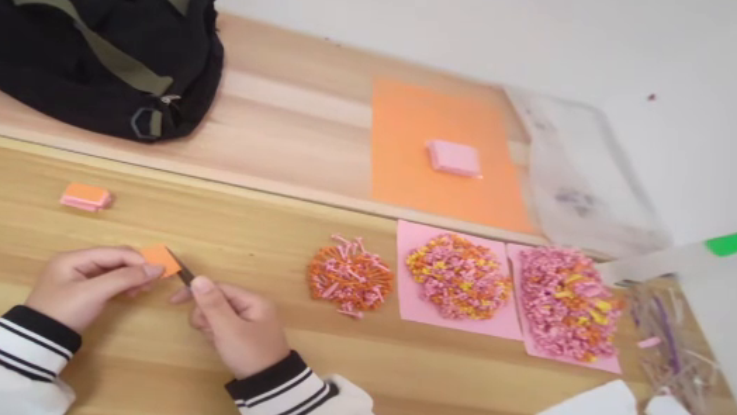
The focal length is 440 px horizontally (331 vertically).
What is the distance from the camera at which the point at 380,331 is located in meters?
0.40

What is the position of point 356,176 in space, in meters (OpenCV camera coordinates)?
(-0.016, -0.046, 0.521)

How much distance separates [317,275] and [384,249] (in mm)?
90

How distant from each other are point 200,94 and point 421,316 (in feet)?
1.25

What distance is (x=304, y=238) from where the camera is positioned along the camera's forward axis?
1.413ft

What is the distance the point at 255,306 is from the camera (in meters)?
0.29

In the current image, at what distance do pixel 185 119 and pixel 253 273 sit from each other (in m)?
0.23

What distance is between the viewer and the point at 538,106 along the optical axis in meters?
0.78

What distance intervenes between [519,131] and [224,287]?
559 millimetres

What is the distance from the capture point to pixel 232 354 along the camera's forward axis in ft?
0.89

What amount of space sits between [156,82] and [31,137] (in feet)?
0.50

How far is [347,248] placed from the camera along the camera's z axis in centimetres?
44.0

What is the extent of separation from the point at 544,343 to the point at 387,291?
6.79 inches

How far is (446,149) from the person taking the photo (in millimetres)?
600

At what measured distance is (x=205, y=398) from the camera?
0.970 ft

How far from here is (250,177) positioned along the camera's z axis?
1.469 ft

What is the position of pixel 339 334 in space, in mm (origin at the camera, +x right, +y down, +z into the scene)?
(-25, 146, 382)

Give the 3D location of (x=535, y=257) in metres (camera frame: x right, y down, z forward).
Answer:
(0.172, 0.074, 0.538)
